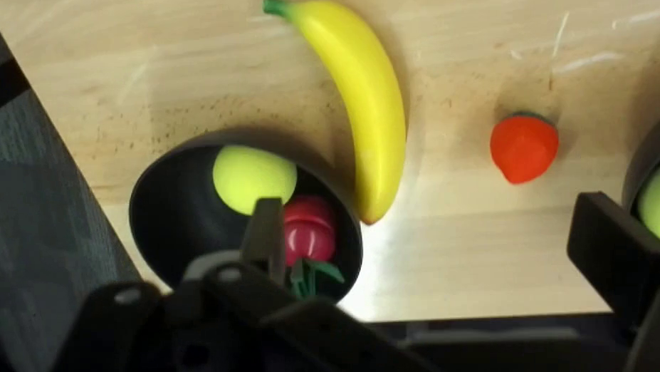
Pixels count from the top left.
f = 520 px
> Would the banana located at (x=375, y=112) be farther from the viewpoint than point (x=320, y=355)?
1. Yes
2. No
1. Yes
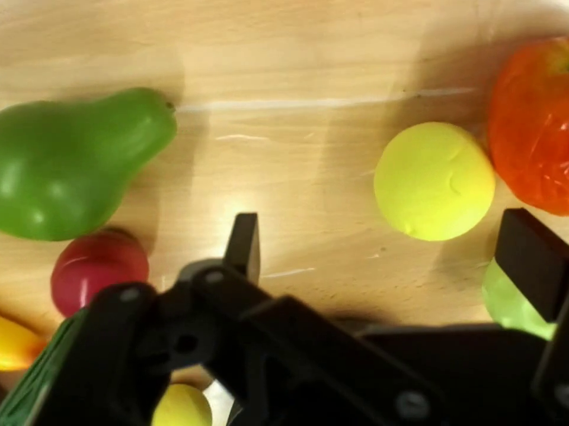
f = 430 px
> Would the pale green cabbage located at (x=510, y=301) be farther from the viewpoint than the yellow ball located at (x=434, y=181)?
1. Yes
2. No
1. Yes
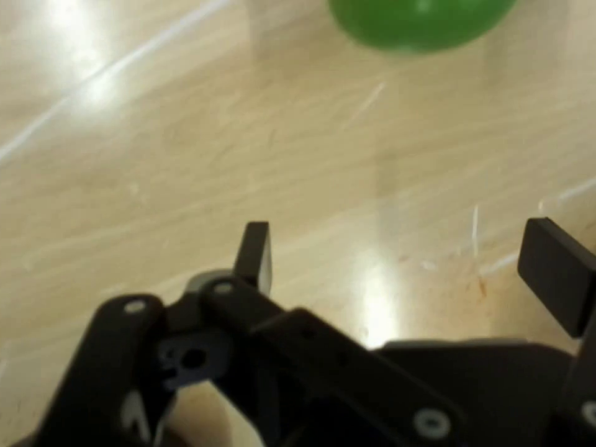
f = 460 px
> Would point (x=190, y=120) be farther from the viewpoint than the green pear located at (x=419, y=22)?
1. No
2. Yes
2. Yes
